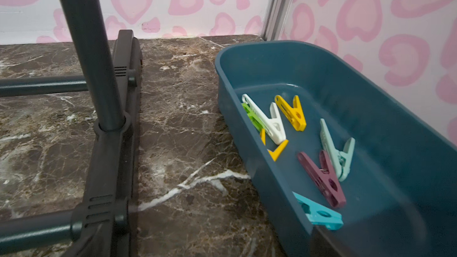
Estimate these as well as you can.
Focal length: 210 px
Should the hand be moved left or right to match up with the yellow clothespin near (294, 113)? Right!
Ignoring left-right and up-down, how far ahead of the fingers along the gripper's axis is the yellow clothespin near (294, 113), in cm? It's 17.1cm.
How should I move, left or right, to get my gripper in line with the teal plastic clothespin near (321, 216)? Hmm, right.
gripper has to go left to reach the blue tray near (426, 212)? nope
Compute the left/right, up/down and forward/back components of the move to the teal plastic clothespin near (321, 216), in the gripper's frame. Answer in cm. Move 9.5cm right, 7.0cm down and 5.7cm forward.
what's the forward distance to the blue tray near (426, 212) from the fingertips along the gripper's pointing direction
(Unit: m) 0.065m from the fingertips.
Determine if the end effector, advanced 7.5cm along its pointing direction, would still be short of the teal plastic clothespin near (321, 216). nope
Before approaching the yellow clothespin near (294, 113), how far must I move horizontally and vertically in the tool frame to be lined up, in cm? It's 10.8cm right and 4.1cm down.
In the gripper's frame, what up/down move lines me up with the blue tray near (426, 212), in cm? Shift 7.4cm down.
